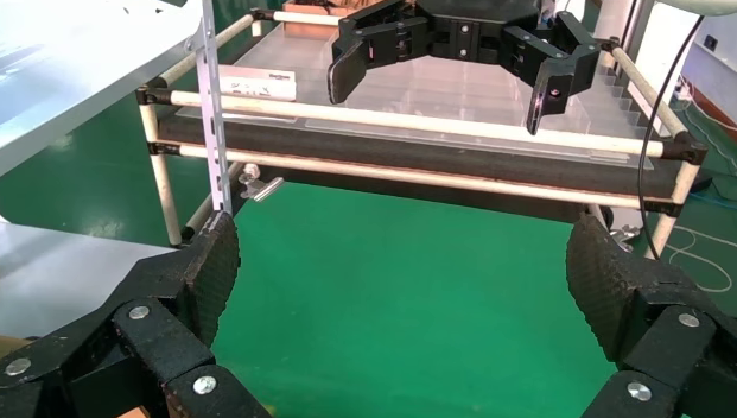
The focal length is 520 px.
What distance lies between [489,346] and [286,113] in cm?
60.1

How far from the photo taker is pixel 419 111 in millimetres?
1074

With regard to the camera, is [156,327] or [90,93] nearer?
[156,327]

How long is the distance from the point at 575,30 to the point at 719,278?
1963 millimetres

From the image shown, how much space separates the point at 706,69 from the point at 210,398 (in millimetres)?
3728

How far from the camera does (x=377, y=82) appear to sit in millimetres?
1181

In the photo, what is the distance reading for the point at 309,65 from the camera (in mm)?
1244

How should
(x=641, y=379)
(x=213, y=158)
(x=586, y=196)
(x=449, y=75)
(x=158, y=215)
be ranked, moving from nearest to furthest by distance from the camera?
(x=641, y=379)
(x=213, y=158)
(x=586, y=196)
(x=449, y=75)
(x=158, y=215)

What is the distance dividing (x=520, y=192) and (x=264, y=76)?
1.776 feet

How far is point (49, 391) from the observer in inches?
3.71

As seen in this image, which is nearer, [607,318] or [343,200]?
[607,318]

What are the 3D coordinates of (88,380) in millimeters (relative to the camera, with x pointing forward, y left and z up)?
(100, 54, -33)

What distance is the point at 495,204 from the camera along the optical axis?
39.40 inches

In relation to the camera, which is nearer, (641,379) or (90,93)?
(641,379)

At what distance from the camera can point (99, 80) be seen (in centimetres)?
47.1

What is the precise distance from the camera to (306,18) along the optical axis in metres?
1.397

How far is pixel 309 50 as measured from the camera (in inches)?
52.21

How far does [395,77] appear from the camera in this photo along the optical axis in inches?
47.73

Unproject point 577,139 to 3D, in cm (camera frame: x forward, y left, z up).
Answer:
(87.4, -35.8, 11.9)

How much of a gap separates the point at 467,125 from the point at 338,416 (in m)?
0.578

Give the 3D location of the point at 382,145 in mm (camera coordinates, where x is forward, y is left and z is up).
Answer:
(986, -28, 121)

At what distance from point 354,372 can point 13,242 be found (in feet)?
2.136

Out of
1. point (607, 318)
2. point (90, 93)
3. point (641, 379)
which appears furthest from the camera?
point (90, 93)
